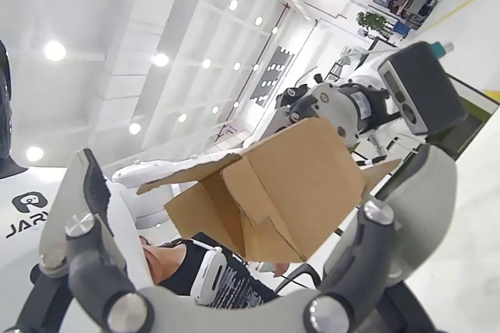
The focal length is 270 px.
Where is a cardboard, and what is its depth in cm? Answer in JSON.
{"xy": [272, 201], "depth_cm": 17.8}
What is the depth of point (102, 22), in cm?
435.5
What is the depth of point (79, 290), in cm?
6.2
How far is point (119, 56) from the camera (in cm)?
452.6
